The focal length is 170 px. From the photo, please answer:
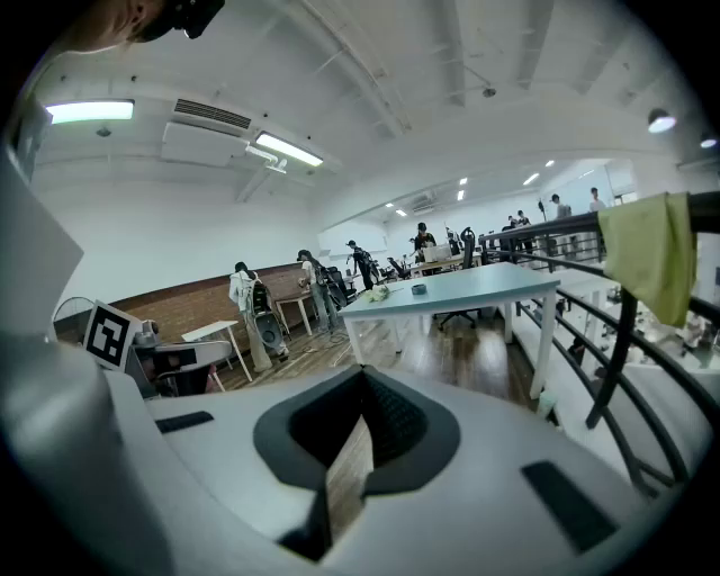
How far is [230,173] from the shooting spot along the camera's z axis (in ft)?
7.60

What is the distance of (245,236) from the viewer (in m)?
2.78

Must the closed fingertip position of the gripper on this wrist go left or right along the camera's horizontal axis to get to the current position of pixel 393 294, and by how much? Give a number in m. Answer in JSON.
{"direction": "right", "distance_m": 0.229}

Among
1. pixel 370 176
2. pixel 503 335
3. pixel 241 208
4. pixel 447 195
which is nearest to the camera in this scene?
pixel 503 335

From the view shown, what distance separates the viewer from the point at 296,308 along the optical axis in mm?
3599

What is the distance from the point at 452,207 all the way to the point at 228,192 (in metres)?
6.09

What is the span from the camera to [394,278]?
6.57 metres

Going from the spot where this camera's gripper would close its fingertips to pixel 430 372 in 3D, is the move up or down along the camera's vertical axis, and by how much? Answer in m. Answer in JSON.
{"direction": "down", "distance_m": 0.695}

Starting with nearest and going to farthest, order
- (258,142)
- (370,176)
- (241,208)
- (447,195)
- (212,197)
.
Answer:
1. (258,142)
2. (212,197)
3. (241,208)
4. (370,176)
5. (447,195)

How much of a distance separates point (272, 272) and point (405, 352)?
115.64 inches

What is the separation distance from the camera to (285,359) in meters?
2.14

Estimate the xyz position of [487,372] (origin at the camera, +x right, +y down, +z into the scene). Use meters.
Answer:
(0.970, 0.678, 1.041)

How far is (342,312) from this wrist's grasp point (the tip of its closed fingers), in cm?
93.6

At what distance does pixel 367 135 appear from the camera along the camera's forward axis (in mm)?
2686

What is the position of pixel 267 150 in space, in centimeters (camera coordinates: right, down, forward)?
(-151.6, -217.4, 211.5)

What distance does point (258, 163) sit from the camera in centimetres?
239.2

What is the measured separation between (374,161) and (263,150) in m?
2.14

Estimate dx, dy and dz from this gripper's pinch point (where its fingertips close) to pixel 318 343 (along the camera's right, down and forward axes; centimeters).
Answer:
(-63.4, 84.7, 236.4)

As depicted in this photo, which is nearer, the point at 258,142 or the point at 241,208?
the point at 258,142

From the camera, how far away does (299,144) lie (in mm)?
2269

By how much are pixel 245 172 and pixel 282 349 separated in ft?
10.75

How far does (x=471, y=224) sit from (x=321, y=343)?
5598mm

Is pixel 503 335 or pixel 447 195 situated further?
pixel 447 195

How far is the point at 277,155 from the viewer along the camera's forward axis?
7.717 ft

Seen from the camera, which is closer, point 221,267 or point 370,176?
point 221,267

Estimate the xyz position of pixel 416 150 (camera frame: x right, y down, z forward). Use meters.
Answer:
(1.063, -2.570, 2.668)

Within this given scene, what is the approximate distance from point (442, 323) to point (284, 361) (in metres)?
2.12
